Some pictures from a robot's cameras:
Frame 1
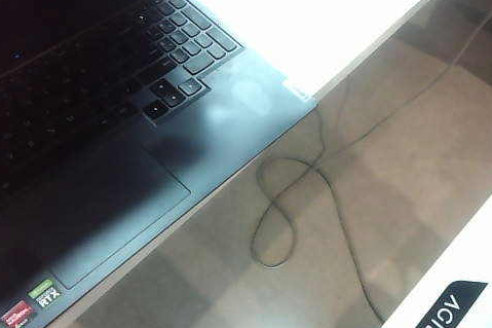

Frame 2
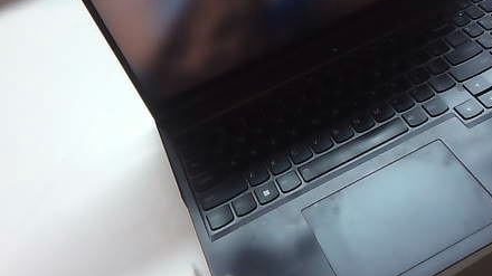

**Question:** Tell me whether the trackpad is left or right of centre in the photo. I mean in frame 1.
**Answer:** Left.

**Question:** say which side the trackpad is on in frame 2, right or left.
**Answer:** Right.

